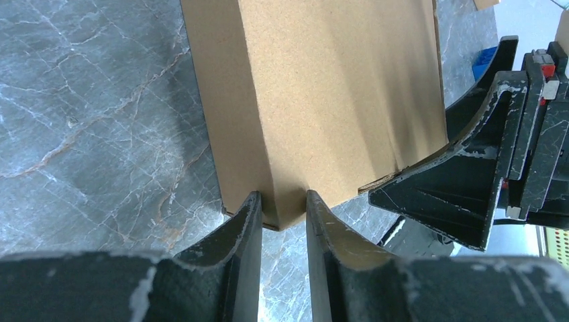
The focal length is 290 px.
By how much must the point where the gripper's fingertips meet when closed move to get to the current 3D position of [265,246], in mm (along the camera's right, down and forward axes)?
(-15, 42, 59)

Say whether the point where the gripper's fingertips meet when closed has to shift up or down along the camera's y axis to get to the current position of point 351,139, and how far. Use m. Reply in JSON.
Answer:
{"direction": "up", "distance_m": 0.031}

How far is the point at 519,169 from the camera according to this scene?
14.0 cm

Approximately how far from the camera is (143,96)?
6.13 inches

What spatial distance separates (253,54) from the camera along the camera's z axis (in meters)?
0.128

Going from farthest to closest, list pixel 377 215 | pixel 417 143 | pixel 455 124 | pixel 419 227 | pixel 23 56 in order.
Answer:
pixel 419 227 → pixel 377 215 → pixel 455 124 → pixel 417 143 → pixel 23 56

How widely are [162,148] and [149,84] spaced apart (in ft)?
0.116

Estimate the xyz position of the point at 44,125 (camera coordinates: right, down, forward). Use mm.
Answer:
(-111, -16, 131)

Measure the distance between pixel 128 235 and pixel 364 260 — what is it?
5.29 inches

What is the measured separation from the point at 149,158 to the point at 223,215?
0.188 ft

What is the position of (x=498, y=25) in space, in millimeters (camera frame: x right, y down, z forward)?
(386, -252, 528)

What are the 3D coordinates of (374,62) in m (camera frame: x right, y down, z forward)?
(0.053, -0.063, 0.181)

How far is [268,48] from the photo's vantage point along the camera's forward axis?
0.132 m

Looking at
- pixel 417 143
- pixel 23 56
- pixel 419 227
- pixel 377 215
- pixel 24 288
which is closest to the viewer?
pixel 24 288

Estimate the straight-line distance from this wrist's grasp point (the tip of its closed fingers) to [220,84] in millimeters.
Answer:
68

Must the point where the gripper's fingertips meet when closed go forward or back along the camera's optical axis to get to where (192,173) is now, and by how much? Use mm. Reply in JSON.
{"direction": "forward", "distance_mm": 24}

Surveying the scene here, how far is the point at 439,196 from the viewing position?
0.602 feet

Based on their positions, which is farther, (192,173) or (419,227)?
(419,227)

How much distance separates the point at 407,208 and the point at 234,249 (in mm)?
157

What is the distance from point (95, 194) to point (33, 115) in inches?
1.72

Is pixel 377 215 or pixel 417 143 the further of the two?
pixel 377 215

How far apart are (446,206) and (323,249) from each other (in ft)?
0.454

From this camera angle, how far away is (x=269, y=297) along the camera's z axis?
0.211 m

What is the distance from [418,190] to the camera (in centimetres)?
19.0

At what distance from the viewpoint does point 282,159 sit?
13.7 cm

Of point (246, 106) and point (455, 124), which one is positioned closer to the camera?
point (246, 106)

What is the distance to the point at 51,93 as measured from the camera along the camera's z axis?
0.432ft
